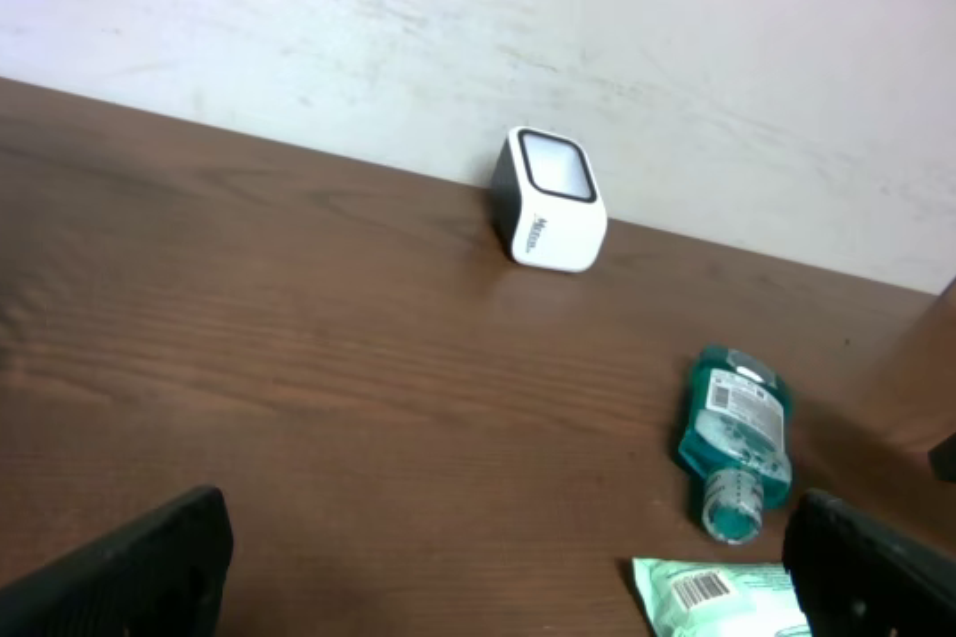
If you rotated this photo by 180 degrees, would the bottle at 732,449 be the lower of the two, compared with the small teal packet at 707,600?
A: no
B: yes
B: yes
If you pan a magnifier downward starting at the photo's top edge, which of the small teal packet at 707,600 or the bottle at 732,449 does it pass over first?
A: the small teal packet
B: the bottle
B: the bottle
